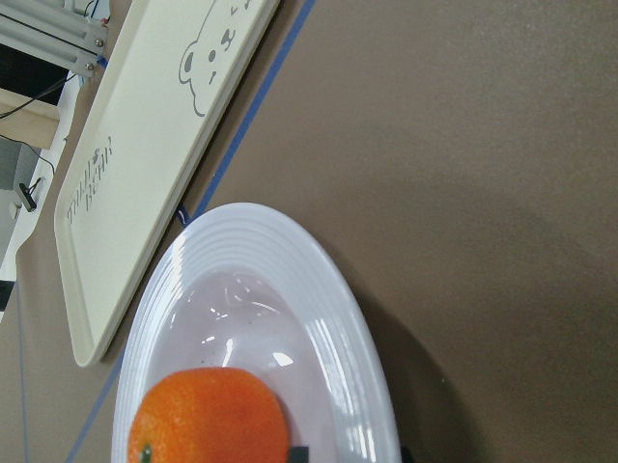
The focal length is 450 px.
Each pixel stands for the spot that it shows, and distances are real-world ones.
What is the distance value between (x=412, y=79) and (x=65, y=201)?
499mm

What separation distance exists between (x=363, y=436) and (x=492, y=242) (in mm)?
78

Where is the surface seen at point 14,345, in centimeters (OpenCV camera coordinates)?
(-43.1, 16.9, 64.7)

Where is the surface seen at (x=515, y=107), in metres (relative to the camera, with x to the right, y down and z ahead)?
(0.073, -0.043, 0.158)

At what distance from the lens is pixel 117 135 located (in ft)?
1.51

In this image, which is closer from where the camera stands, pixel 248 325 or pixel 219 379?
pixel 219 379

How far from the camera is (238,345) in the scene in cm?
21.7

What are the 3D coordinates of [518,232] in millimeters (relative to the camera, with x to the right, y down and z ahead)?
(70, 1, 149)

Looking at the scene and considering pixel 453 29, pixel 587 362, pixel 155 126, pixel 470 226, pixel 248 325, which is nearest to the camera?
pixel 587 362

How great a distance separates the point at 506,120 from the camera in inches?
6.28

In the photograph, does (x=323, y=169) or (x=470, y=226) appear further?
(x=323, y=169)

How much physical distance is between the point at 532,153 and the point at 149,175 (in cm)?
31.5

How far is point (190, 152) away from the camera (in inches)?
12.06

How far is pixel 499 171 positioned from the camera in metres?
0.16

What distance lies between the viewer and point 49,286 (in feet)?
1.84

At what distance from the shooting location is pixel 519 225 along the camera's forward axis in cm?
15.0

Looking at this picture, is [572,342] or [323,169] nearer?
[572,342]

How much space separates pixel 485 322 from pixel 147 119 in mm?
355

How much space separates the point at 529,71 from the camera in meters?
0.16

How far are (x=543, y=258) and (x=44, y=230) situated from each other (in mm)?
664

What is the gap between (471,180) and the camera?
0.541 ft

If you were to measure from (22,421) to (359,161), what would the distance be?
22.75 inches

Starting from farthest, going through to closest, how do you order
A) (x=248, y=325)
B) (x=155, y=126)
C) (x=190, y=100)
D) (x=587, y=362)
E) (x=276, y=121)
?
(x=155, y=126) → (x=190, y=100) → (x=276, y=121) → (x=248, y=325) → (x=587, y=362)
